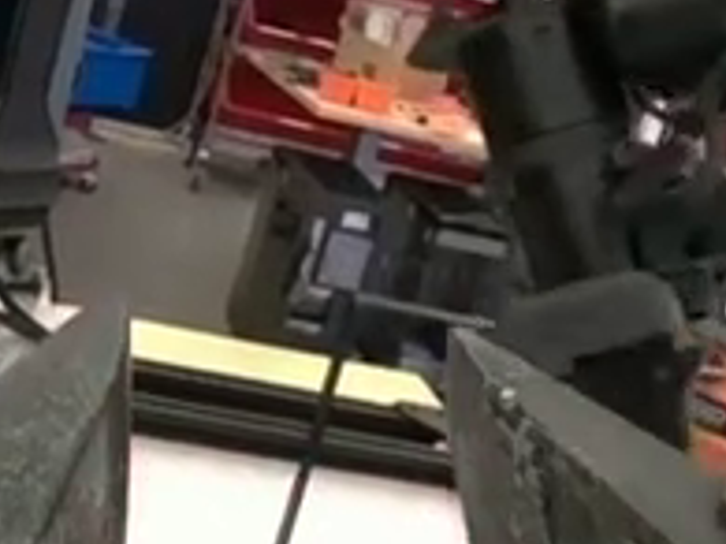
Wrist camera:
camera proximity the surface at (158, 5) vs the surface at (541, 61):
The surface at (541, 61)
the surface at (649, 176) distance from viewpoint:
46.5 cm
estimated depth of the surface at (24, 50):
61.9 cm
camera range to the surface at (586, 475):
8.0 cm
